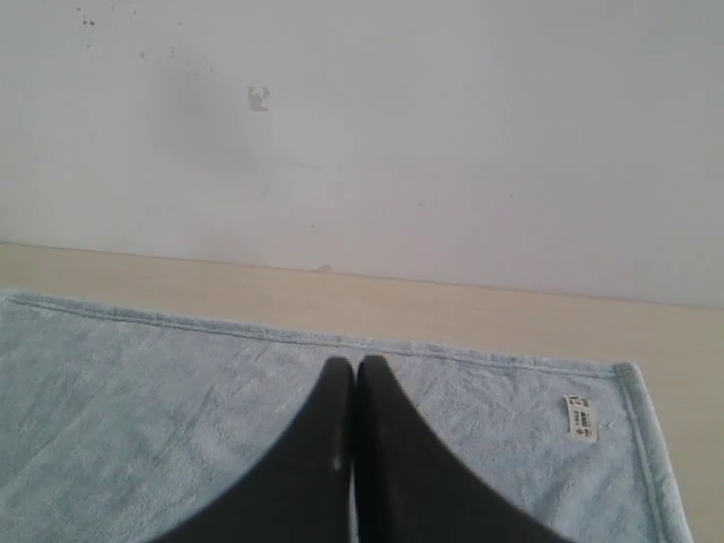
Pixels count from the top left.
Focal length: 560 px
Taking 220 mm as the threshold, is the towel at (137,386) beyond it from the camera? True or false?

true

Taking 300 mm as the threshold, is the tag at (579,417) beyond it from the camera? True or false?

true

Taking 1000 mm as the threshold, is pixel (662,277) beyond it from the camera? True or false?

false

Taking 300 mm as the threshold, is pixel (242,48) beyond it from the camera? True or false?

true

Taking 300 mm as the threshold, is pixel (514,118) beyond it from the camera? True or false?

true

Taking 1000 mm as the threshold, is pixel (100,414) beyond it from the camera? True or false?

false

